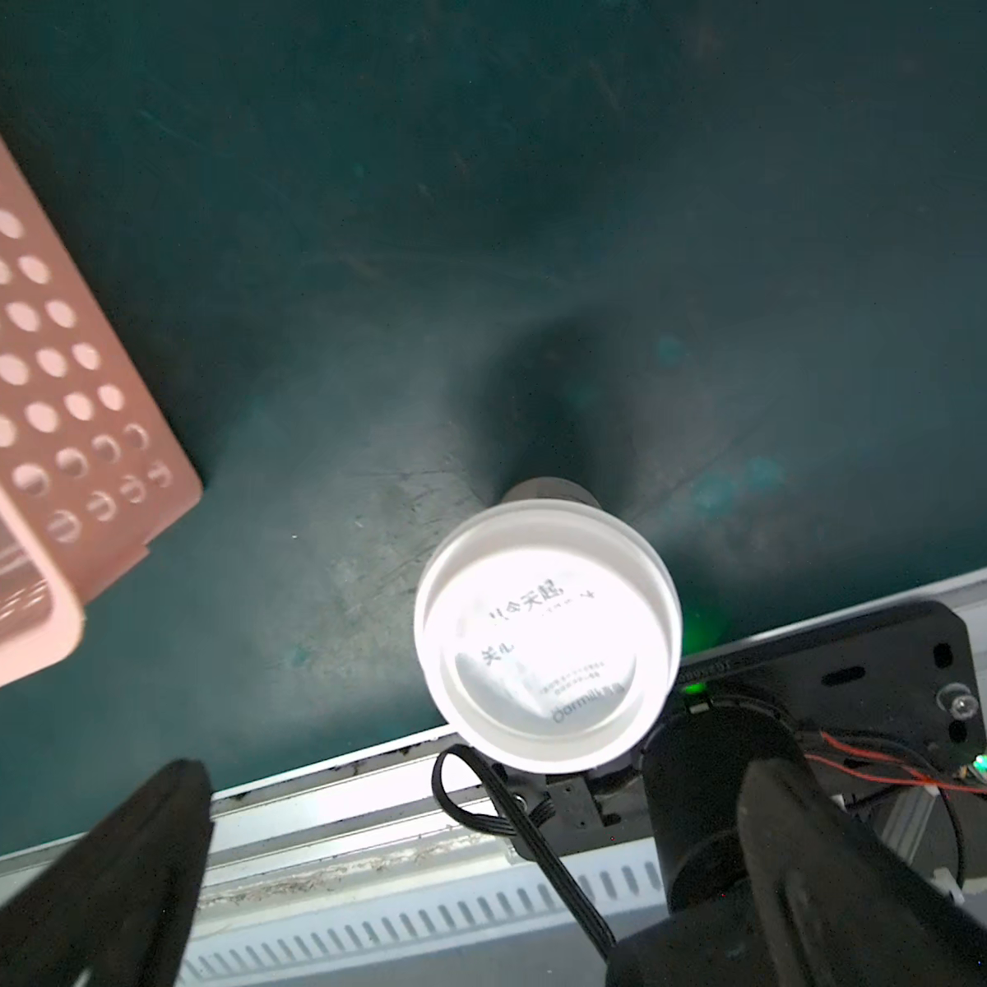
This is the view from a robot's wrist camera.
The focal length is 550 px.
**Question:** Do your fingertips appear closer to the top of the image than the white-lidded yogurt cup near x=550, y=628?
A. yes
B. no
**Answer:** B.

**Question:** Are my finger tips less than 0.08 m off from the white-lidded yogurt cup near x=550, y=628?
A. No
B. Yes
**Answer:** B.

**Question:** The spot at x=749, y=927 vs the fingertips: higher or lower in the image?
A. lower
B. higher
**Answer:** A.

